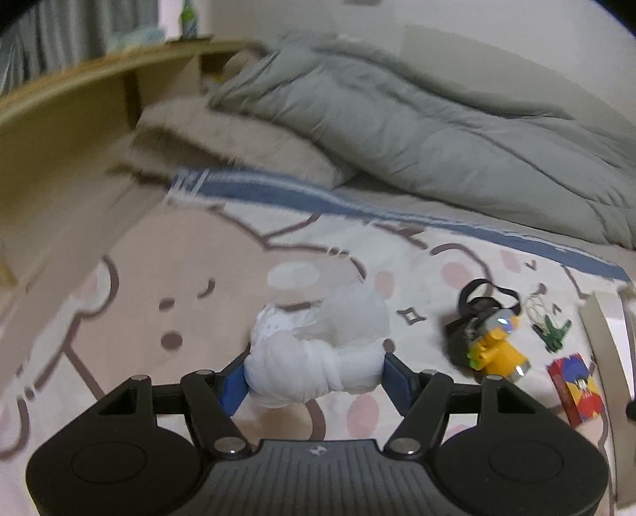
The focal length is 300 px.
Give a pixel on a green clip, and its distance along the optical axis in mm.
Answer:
[553, 332], 289 mm

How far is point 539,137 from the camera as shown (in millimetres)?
510

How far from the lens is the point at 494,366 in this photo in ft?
0.824

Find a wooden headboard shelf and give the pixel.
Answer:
(80, 91)

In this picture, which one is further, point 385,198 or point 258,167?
point 385,198

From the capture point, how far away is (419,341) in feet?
1.015

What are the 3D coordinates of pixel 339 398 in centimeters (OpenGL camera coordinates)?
(1.9, -9.8, -25.9)

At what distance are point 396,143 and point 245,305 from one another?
1.300 feet

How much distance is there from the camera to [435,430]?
0.066 m

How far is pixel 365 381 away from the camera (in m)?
0.130

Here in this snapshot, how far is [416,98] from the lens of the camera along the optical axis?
1.802ft

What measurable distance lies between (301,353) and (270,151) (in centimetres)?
43.1

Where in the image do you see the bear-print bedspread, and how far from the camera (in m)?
(159, 302), 0.310 m

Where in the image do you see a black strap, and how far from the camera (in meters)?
[471,289], 0.293 meters

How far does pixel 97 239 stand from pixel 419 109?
0.694 m

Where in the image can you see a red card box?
[574,387]

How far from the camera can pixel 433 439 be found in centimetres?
6.5

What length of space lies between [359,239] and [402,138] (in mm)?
249

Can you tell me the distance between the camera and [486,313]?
10.03 inches

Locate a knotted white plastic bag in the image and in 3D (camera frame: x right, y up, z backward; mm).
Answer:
(318, 349), at (0, -26, -129)

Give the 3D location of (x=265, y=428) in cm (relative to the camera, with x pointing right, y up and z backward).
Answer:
(-4.6, -11.9, -23.4)

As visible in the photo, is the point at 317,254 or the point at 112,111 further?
the point at 112,111

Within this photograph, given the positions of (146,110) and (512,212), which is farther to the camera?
(512,212)
